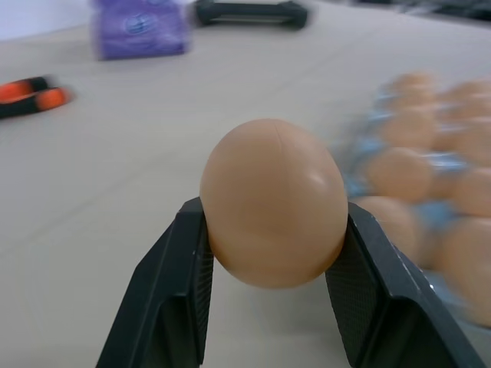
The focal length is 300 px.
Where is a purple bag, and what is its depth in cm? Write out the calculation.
Location: (132, 28)
Edges: (93, 29), (189, 29)
Apparent size = 189 − 93 = 96 px
Real size ≈ 12.0 cm
Depth = focal length × real size / apparent size = 300 × 12.0 / 96 = 37.5 cm
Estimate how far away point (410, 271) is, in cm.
6.2
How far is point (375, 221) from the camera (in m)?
0.076
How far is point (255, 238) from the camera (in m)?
0.072
